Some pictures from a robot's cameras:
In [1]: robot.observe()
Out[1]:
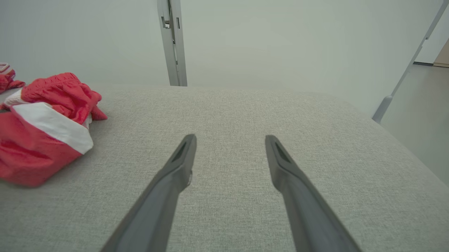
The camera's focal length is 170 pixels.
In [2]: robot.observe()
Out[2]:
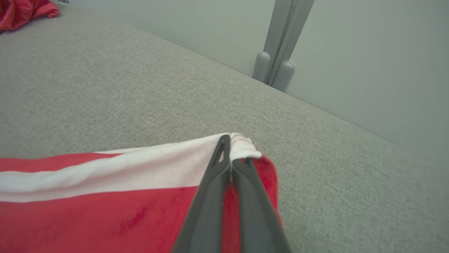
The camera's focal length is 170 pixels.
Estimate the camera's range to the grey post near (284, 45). 43.8 cm
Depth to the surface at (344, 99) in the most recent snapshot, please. 45.5 cm
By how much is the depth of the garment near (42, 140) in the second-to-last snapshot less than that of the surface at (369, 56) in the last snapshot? 18.0 cm
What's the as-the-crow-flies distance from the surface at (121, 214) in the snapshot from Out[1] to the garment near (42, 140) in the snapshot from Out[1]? 11.6 cm
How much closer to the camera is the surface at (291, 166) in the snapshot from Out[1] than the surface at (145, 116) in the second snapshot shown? 9.6 cm
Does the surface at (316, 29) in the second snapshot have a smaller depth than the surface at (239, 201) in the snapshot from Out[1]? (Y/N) N
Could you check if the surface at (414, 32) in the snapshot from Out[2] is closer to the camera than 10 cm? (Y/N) N
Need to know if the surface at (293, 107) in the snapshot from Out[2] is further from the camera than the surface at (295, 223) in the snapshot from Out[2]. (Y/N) Y
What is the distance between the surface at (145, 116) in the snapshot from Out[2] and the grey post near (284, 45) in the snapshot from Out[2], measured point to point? 39.9 cm
